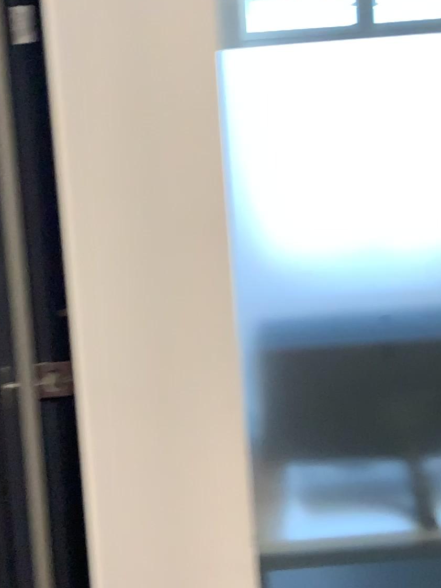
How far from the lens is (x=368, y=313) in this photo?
67.4 inches

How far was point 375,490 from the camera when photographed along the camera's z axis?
1.75 m

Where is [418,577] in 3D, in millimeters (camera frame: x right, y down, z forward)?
(410, 587, 1778)

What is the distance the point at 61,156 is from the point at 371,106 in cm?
73

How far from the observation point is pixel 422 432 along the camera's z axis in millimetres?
1751

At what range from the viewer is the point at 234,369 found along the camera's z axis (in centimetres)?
127

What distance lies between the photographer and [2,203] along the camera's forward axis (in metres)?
1.20

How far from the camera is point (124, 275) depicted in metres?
1.23

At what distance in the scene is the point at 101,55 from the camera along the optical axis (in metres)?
1.19

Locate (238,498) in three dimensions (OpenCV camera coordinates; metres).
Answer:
(0.03, 0.31, 1.28)

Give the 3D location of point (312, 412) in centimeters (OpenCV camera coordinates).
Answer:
(19, 24, 171)

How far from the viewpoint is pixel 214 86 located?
1601 millimetres

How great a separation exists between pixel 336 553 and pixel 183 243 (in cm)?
87

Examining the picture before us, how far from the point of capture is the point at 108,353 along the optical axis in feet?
4.04

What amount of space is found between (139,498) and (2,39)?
0.71 m

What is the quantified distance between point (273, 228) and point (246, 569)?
68 centimetres
